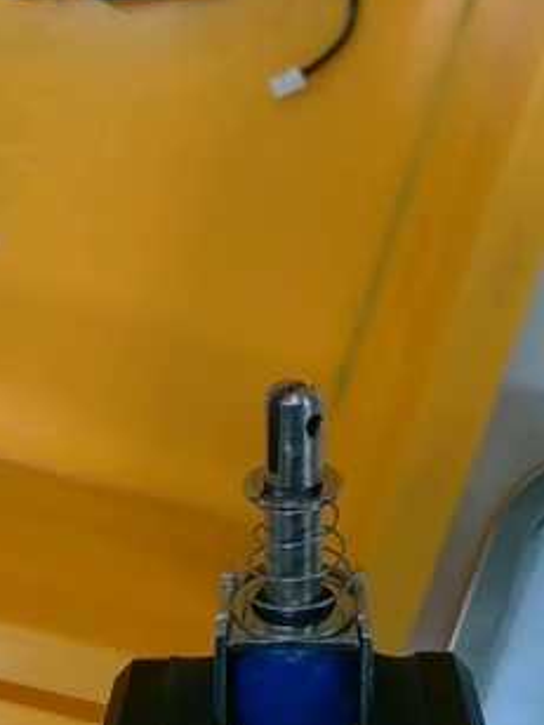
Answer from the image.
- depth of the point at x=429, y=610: 30 centimetres
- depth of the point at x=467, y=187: 20 centimetres
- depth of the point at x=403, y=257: 25 centimetres
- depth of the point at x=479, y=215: 19 centimetres
